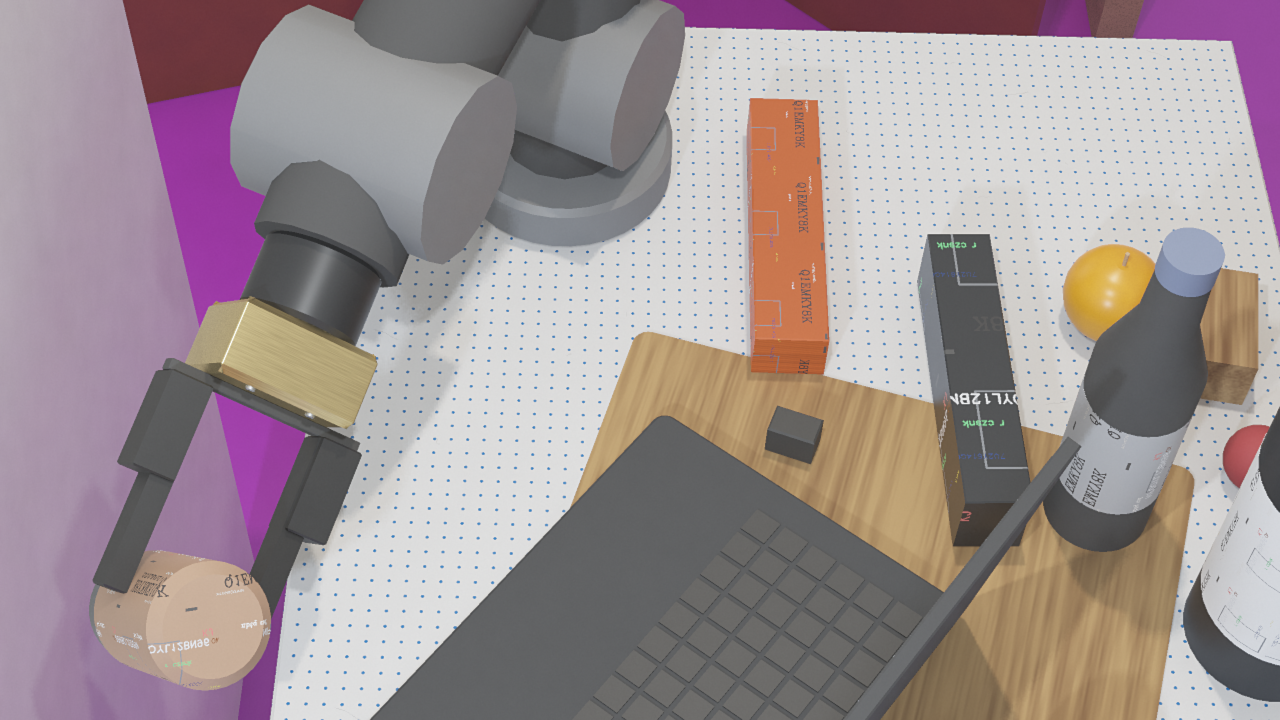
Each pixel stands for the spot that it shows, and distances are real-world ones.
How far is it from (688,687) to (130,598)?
11.63 inches

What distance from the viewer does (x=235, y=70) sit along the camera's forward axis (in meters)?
2.387

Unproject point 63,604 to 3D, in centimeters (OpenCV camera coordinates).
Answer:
(-35.9, 15.2, 128.5)

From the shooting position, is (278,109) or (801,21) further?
(801,21)

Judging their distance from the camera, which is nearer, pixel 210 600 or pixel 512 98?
pixel 210 600

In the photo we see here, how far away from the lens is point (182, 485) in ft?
5.405

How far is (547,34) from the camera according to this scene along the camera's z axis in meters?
1.197

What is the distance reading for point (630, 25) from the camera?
3.921 ft

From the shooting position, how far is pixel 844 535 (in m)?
1.154

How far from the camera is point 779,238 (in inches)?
49.28

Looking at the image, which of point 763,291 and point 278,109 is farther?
point 763,291

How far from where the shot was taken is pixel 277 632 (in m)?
1.986

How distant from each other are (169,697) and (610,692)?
25.12 inches

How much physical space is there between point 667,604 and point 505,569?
9.5 centimetres

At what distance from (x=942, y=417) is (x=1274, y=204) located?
1.296m

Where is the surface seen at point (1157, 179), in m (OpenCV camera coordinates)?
(0.336, -0.117, 1.338)

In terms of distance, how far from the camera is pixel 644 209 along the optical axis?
1292mm
